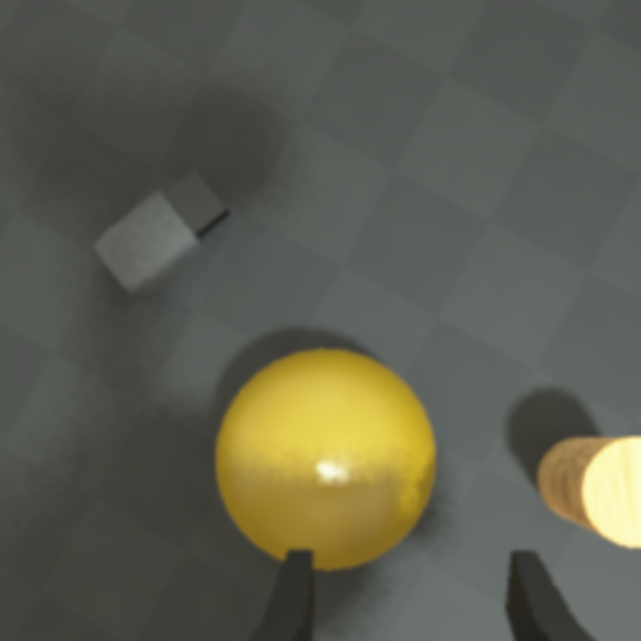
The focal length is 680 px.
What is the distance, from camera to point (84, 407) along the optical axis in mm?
253

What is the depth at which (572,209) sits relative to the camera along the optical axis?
9.61 inches

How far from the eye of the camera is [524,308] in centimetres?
24.0

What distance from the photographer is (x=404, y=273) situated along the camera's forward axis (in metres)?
0.25

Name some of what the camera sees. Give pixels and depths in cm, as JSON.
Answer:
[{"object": "cylinder", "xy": [618, 487], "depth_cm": 17.0}, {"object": "plug", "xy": [161, 236], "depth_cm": 24.5}, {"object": "ball", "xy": [327, 458], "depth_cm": 17.3}]

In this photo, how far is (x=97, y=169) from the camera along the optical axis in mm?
268

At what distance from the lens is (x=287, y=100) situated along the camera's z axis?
264mm
